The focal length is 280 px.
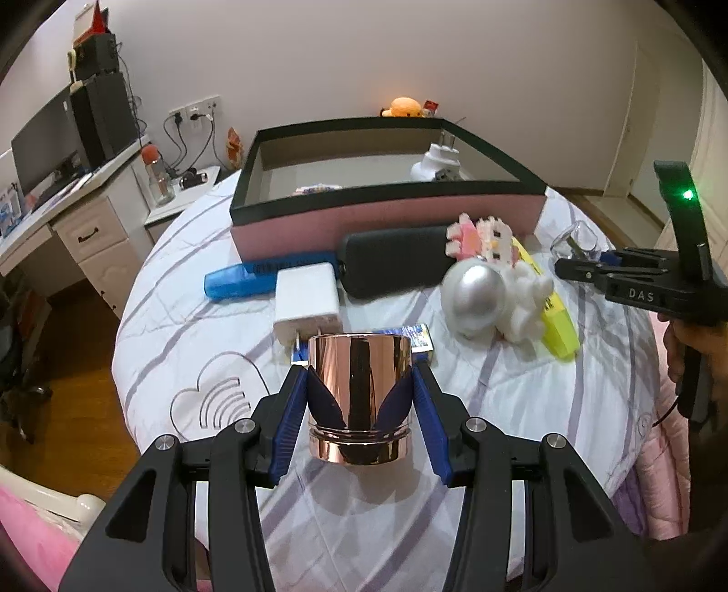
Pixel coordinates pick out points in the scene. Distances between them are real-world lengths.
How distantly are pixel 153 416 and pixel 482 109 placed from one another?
1833mm

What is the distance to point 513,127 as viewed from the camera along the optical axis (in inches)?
53.40

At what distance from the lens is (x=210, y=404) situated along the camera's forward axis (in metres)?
0.136

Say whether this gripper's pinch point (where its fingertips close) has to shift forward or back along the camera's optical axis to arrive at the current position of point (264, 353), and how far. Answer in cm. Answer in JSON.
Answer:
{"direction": "forward", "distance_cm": 3.0}

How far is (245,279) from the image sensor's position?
0.616 feet

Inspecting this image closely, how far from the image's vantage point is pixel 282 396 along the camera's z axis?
0.089 meters

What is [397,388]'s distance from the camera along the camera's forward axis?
0.324ft

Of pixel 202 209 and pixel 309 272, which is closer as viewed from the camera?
pixel 309 272

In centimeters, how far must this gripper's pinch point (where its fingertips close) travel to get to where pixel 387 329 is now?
4.7

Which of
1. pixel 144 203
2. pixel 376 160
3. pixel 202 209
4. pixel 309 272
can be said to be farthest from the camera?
pixel 144 203

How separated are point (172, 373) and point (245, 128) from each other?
1.272 m

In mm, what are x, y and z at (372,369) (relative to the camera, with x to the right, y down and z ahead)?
(5, 24, 96)

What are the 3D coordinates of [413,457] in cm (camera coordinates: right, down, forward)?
(2.7, 7.6, 11.8)

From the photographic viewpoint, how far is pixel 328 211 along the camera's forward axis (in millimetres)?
186

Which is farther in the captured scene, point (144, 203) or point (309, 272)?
point (144, 203)

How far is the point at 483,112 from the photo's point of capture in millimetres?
1253

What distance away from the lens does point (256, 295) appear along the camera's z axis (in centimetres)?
19.3

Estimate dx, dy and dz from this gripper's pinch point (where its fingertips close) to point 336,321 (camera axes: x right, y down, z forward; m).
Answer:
(-0.011, -0.023, 0.024)

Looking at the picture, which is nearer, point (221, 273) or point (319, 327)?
point (319, 327)

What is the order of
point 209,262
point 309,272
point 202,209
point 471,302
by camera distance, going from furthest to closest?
point 202,209, point 209,262, point 309,272, point 471,302

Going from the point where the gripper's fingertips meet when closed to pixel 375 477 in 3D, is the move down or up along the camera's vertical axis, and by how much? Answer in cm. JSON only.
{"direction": "down", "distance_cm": 4.8}

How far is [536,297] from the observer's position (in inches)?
5.49

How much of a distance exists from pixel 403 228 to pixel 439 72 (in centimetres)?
145.0

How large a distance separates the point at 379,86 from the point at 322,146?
108.3 centimetres

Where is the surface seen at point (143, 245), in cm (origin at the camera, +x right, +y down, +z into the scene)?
(-80.4, -20.5, 81.8)

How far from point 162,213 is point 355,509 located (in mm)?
1150

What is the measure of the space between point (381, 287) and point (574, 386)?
148mm
